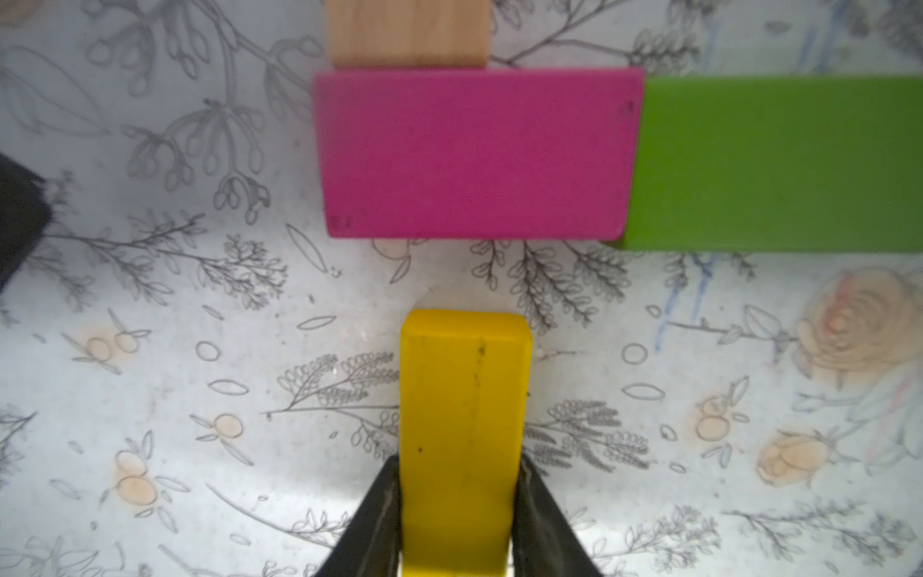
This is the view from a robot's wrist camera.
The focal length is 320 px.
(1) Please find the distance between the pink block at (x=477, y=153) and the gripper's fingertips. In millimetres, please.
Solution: 82 millimeters
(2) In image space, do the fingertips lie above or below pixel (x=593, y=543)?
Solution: above
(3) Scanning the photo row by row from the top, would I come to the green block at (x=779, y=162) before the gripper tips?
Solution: yes
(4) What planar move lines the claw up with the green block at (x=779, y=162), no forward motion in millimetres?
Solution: right by 59 millimeters, up by 80 millimeters
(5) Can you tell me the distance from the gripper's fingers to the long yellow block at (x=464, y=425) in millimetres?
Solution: 26 millimeters
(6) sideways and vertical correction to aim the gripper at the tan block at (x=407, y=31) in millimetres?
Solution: left by 9 millimeters, up by 100 millimeters
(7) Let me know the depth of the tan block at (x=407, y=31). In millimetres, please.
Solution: 57 millimeters
